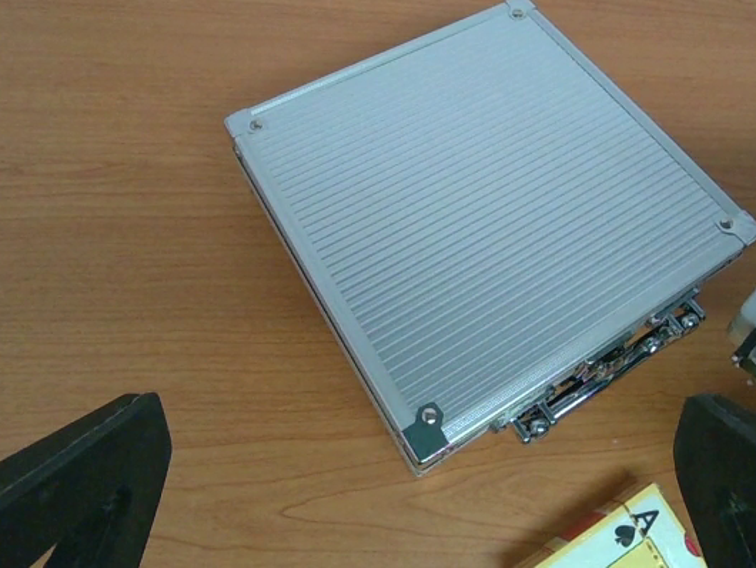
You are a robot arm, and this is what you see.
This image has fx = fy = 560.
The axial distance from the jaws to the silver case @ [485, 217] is 0.182m.
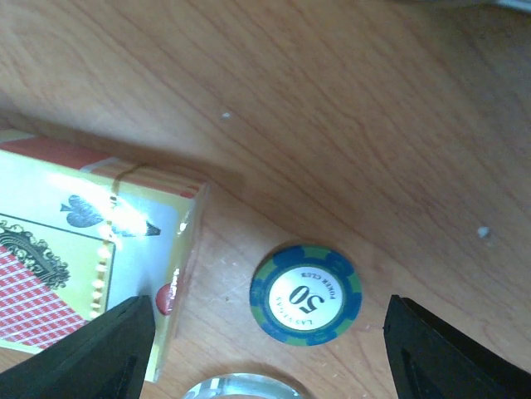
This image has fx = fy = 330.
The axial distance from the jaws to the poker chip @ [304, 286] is 0.018m.
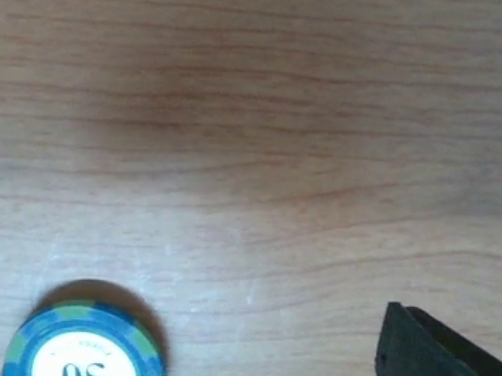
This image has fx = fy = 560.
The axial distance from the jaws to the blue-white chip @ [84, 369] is 0.025m.
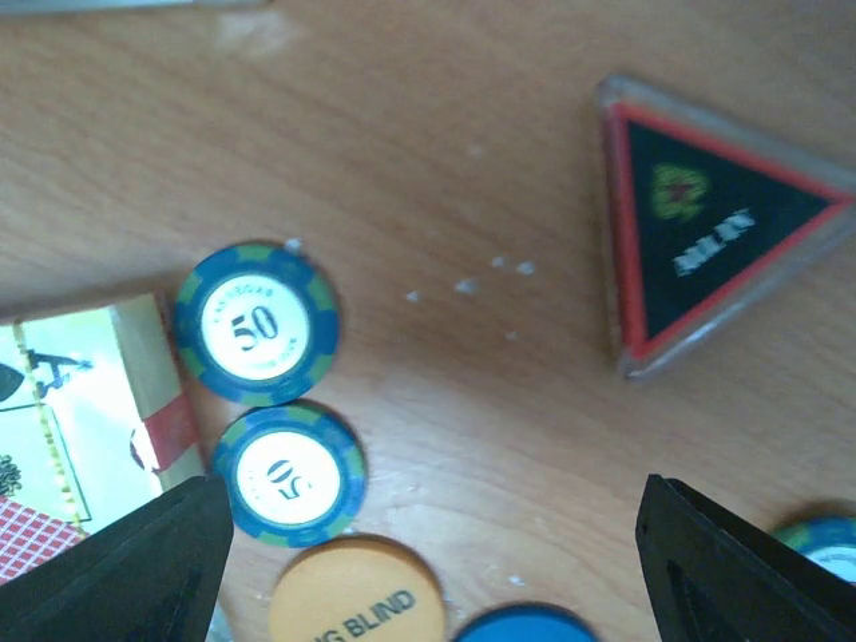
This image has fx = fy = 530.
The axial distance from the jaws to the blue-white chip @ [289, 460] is 0.033m.
